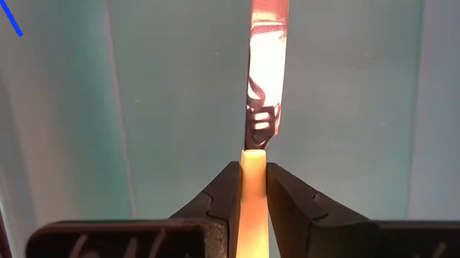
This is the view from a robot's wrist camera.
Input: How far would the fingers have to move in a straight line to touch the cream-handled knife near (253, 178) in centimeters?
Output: around 1.1 cm
